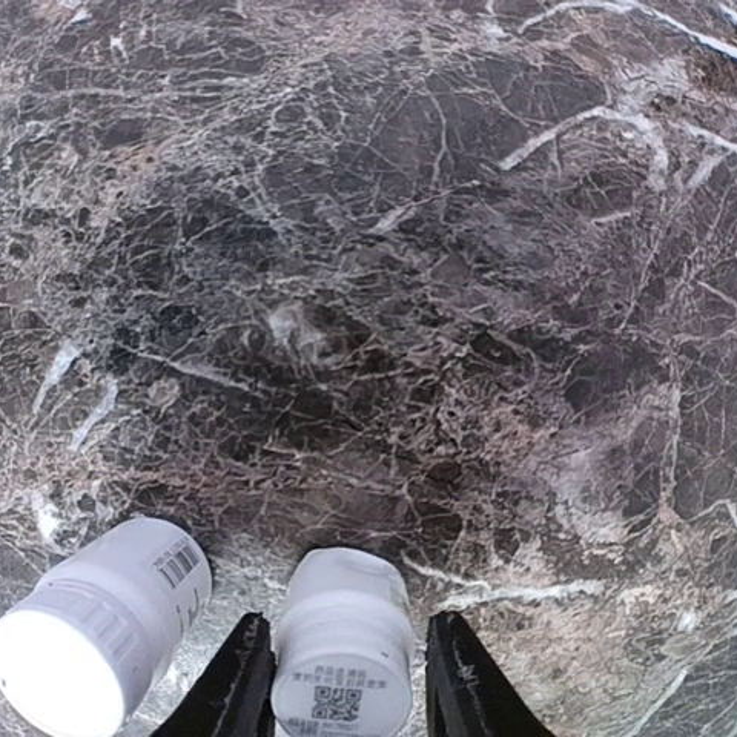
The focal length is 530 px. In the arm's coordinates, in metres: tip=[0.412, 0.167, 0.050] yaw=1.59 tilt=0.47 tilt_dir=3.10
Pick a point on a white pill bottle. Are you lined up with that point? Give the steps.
White pill bottle: pixel (79, 651)
Spot straight below the gripper: (351, 636)
Error right in the image ~ -0.046 m
Error up in the image ~ 0.005 m, after correcting for the viewing angle (in raw pixels, the point is below the landing spot)
Image right, in the arm's axes = (cos(yaw), sin(yaw)) = (cos(1.59), sin(1.59)) = (-0.019, 1.000)
Image up, in the arm's axes = (-sin(yaw), cos(yaw)) = (-1.000, -0.019)
Move = error right * image right + error up * image up = -0.046 * (-0.019, 1.000) + 0.005 * (-1.000, -0.019) = (-0.004, -0.046) m
Goal = tip + move = (0.412, 0.167) + (-0.004, -0.046) = (0.408, 0.121) m
Distance to move = sqrt((-0.004)**2 + (-0.046)**2) = 0.046 m
Lined up (within 0.02 m)? 0.046 >= 0.02, so no
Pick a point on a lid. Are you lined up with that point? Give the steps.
Lid: pixel (54, 676)
Spot straight below the gripper: (351, 636)
Error right in the image ~ -0.052 m
Error up in the image ~ -0.001 m
Image right, in the arm's axes = (cos(yaw), sin(yaw)) = (cos(1.59), sin(1.59)) = (-0.019, 1.000)
Image up, in the arm's axes = (-sin(yaw), cos(yaw)) = (-1.000, -0.019)
Move = error right * image right + error up * image up = -0.052 * (-0.019, 1.000) + (-0.001) * (-1.000, -0.019) = (0.002, -0.052) m
Goal = tip + move = (0.412, 0.167) + (0.002, -0.052) = (0.414, 0.115) m
Distance to move = sqrt(0.002**2 + (-0.052)**2) = 0.052 m
Lined up (within 0.02 m)? 0.052 >= 0.02, so no
